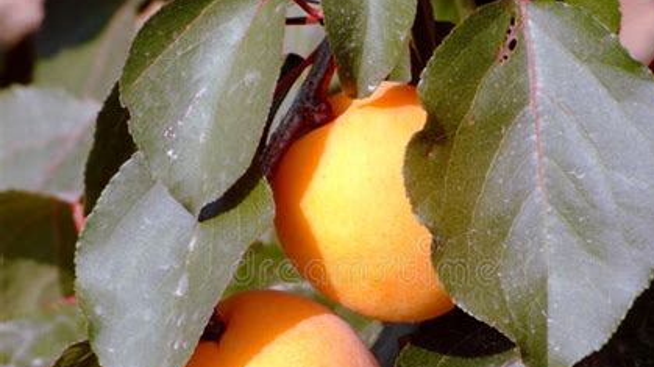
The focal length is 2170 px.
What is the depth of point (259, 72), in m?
0.423
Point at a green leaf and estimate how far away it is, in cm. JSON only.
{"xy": [543, 177], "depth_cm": 40.3}
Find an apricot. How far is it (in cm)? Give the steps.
Location: (361, 208)
Edge pixels: (339, 96), (376, 317)
Size in pixels = sqrt((376 - 339)^2 + (317 - 96)^2) = 224 px
Physical size ≈ 4.4 cm
Depth = focal length * physical size / size in pixels = 2170 * 4.4 / 224 = 42.6 cm
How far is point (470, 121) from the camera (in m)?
0.411
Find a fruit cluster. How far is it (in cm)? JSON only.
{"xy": [294, 349], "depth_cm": 42.3}
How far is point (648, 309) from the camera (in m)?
0.447
